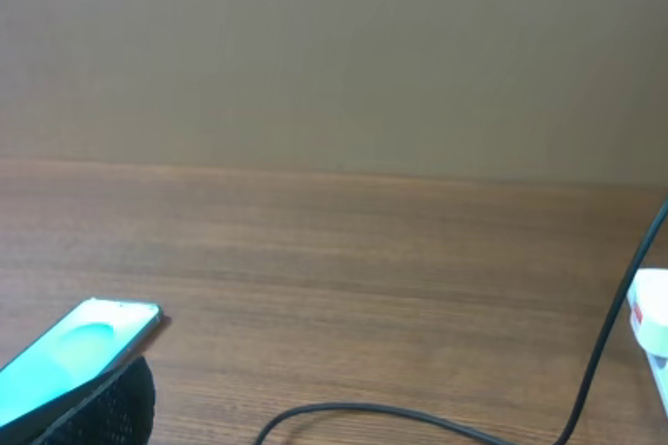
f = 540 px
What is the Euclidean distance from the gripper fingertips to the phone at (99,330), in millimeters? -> 369
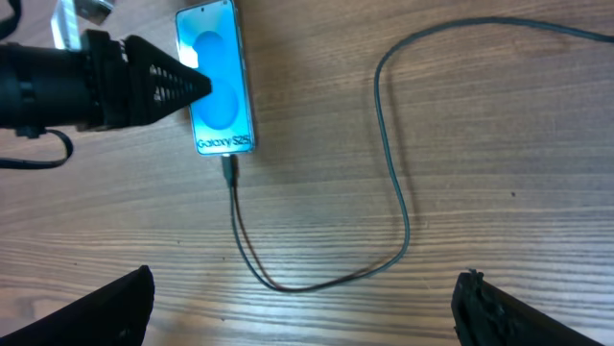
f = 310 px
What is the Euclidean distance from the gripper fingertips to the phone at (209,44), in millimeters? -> 280
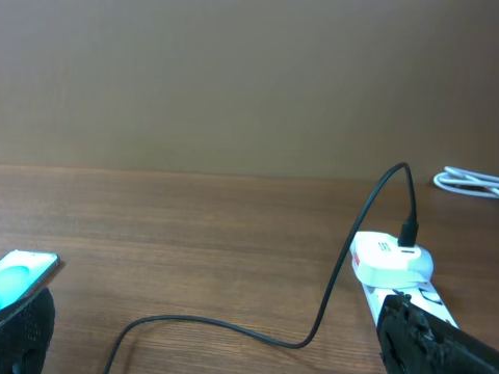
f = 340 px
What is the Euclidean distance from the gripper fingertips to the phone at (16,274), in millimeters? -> 364
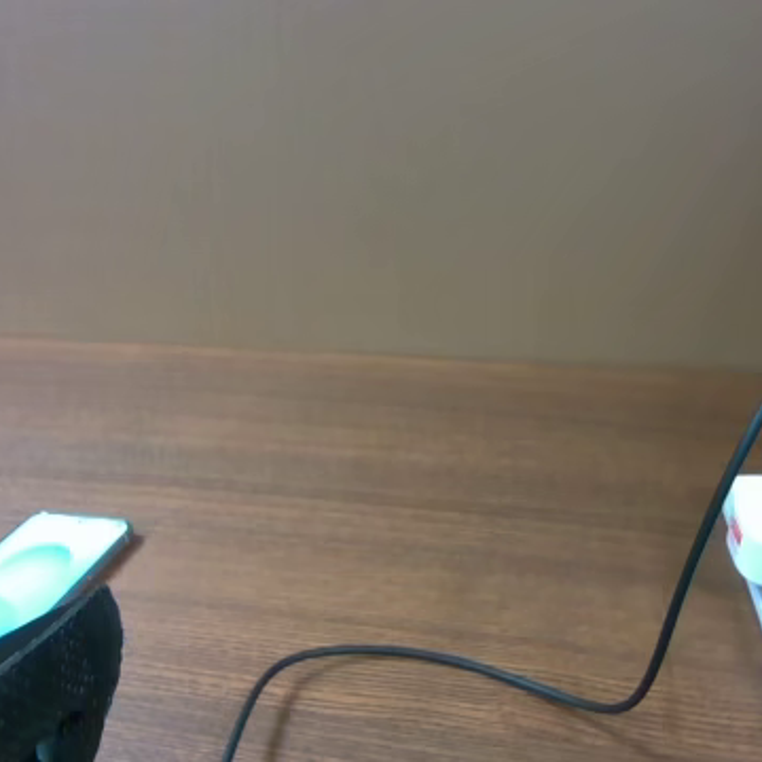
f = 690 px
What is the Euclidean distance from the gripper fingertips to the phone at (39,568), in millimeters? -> 362
